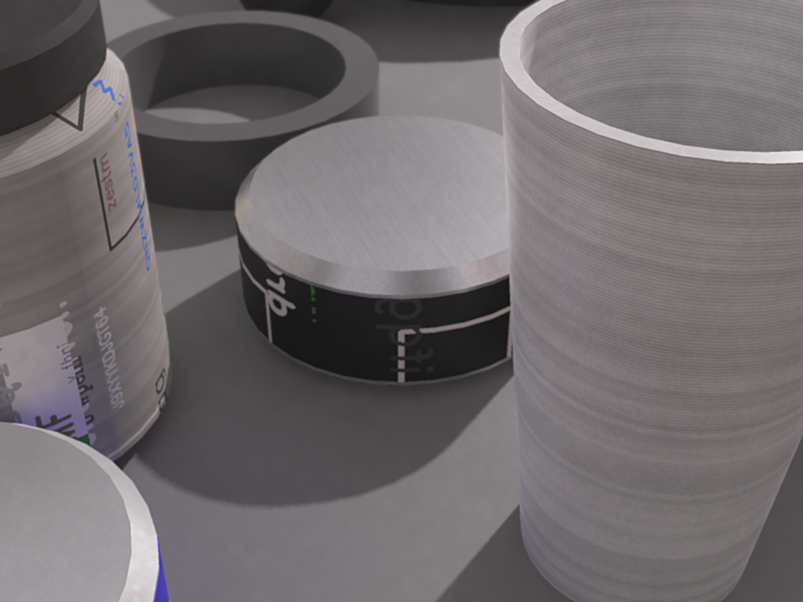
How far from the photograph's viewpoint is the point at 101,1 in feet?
1.584

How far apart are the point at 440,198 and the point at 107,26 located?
9.15 inches

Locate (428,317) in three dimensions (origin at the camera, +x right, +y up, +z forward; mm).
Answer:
(6, -4, 266)

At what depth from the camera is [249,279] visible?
28.7cm

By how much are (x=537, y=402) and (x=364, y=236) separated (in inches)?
3.27

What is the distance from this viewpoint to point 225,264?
1.069ft

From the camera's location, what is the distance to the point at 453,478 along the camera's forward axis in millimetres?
258

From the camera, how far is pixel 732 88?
21.3cm

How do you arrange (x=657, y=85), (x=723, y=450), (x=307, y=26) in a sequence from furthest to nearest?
(x=307, y=26)
(x=657, y=85)
(x=723, y=450)

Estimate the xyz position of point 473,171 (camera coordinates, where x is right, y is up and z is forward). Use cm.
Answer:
(1.9, 3.4, 29.9)

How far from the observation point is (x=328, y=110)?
0.350 metres

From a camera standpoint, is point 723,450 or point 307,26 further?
point 307,26

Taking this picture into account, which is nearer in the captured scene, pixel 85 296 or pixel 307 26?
pixel 85 296

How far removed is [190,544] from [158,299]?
2.21 inches

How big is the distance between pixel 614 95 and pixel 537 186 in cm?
4.8

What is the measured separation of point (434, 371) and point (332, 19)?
0.235 metres

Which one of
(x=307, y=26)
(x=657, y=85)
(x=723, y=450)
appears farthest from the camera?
(x=307, y=26)

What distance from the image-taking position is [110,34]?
1.494ft

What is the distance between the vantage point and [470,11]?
474mm

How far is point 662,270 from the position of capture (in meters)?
0.168

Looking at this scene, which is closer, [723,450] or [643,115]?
[723,450]

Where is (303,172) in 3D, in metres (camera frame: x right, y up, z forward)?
(-0.026, 0.033, 0.298)

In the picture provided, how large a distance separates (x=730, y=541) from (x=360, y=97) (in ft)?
0.640
